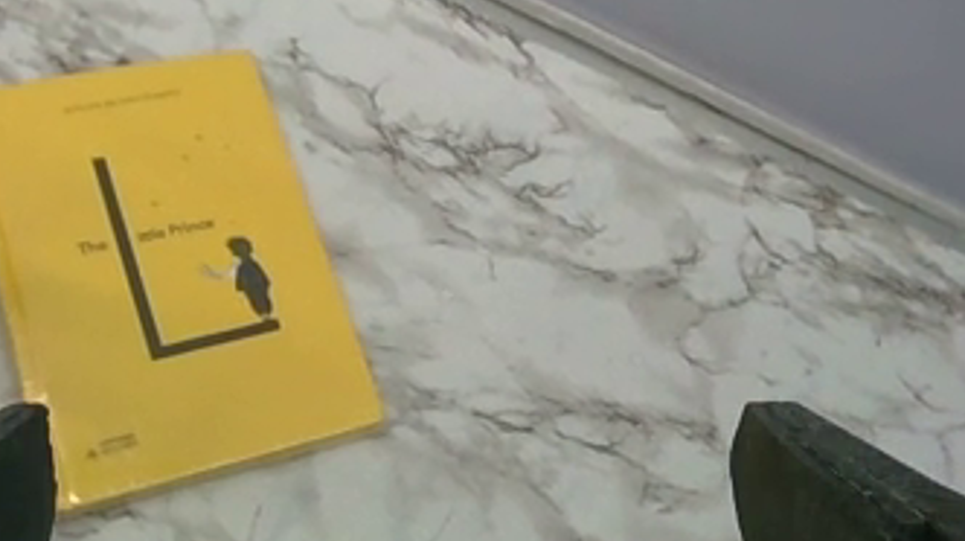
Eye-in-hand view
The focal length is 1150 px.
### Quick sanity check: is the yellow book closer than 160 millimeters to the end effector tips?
No.

